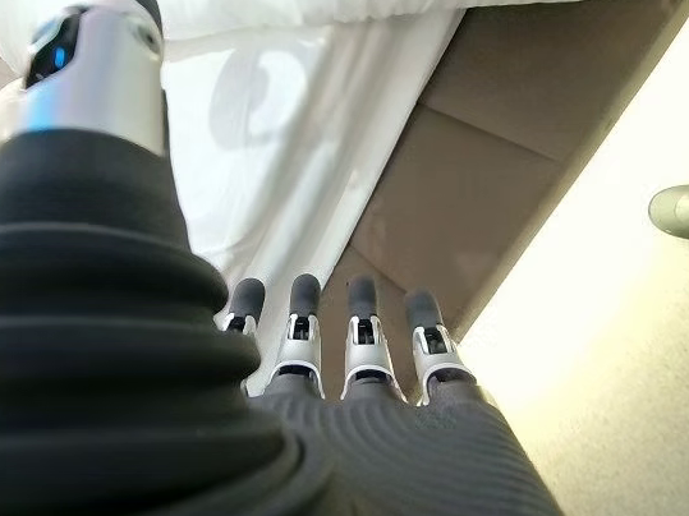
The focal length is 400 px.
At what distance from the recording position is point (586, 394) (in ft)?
1.786

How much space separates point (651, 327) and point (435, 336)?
475 millimetres

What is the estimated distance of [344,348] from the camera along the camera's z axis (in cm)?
52.7

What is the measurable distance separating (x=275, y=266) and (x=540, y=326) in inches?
14.25

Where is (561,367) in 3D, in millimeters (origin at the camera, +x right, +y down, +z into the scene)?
(271, 135, 562)

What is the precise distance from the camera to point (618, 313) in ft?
1.751

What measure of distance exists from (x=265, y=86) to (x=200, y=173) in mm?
137

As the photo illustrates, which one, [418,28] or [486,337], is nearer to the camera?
[418,28]

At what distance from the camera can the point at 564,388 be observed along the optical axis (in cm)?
55.7

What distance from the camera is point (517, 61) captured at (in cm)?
42.3

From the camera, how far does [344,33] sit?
39.8cm

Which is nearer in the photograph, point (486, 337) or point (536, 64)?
point (536, 64)

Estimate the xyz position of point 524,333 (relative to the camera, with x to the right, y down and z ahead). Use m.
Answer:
(0.240, 0.100, 0.589)

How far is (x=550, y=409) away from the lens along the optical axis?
56.5 cm

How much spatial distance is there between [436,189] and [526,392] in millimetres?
308

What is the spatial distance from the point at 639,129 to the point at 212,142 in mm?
526

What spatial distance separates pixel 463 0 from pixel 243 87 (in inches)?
9.35

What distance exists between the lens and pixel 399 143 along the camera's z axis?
49.5cm

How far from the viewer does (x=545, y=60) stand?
408 mm

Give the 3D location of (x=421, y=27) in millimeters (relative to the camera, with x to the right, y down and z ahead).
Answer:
(82, -251, 429)
